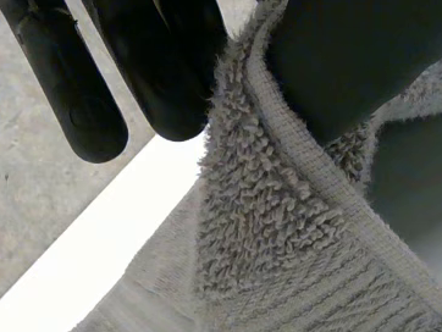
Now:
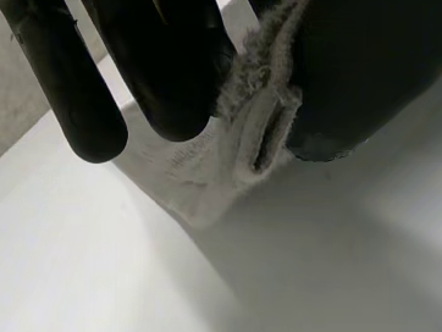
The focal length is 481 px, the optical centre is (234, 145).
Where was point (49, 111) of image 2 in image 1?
[46, 250]
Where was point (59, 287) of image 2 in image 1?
out of view
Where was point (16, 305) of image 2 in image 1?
out of view
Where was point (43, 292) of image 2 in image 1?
out of view
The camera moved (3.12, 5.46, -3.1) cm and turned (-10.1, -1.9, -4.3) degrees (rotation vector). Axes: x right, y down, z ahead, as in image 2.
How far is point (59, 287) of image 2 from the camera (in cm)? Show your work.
In image 1: out of view, so can't triangulate
Estimated depth ≈ 32.0 cm
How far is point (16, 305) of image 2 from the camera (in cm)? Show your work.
In image 1: out of view, so can't triangulate
Estimated depth ≈ 33.8 cm
